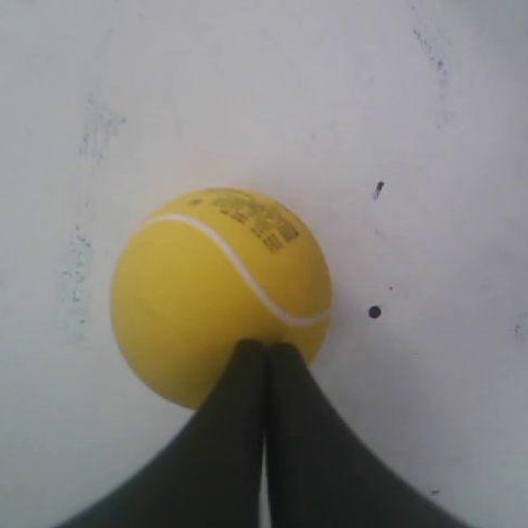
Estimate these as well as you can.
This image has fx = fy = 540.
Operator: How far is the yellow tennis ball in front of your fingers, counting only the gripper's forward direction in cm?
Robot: 0.8cm
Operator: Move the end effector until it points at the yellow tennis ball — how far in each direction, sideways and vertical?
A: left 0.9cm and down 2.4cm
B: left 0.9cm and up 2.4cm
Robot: B
